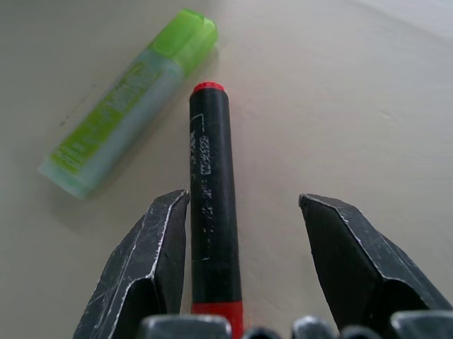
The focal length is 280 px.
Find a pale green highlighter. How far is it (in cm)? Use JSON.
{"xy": [81, 162], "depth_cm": 11.7}
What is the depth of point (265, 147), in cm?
13.2
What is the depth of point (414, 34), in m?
0.157
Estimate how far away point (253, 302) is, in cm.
10.9
